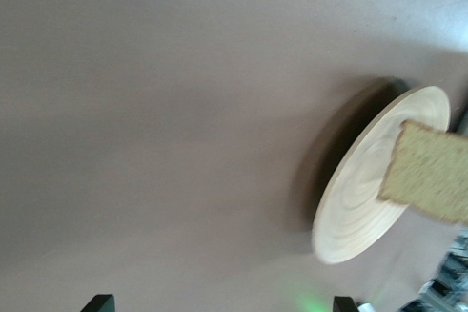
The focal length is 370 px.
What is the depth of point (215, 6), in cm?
27.6
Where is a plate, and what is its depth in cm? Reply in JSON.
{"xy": [351, 220], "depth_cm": 59.4}
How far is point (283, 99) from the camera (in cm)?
37.6
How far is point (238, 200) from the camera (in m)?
0.413
